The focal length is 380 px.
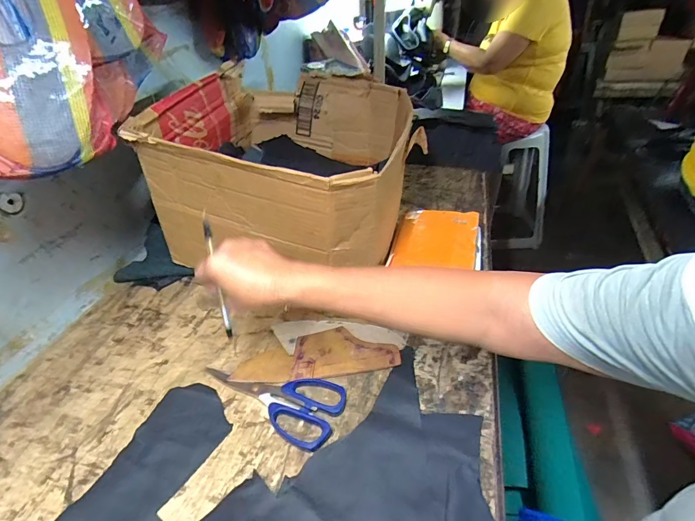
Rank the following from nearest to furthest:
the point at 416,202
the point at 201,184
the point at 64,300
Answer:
the point at 201,184 → the point at 64,300 → the point at 416,202

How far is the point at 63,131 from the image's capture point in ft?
1.265

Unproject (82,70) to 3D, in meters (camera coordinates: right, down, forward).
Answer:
(-0.281, -0.202, 0.402)

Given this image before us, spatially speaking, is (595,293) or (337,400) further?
(337,400)

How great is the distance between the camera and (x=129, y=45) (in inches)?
19.40

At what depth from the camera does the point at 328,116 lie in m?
0.793

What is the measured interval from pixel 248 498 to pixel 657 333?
365mm

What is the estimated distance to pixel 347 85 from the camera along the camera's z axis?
0.795 metres

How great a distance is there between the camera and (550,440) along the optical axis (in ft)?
3.647

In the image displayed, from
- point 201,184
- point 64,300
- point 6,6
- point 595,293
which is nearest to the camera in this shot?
point 595,293

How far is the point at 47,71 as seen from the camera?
37.1 centimetres

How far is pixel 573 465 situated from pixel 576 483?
4.6 cm

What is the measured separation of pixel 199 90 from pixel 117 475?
56.5cm

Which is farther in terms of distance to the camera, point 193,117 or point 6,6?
point 193,117

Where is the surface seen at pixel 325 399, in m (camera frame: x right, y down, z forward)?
(-0.027, 0.168, 0.458)

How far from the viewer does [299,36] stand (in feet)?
4.127

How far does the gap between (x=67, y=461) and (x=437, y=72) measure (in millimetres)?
1796

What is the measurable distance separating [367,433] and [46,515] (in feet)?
1.064

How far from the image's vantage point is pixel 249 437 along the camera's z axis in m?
0.423

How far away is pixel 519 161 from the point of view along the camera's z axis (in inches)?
74.32

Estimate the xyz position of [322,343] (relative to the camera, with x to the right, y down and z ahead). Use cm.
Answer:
(-3.4, 11.3, 51.7)

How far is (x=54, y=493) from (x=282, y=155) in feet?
2.004

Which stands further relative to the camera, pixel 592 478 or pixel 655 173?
pixel 655 173
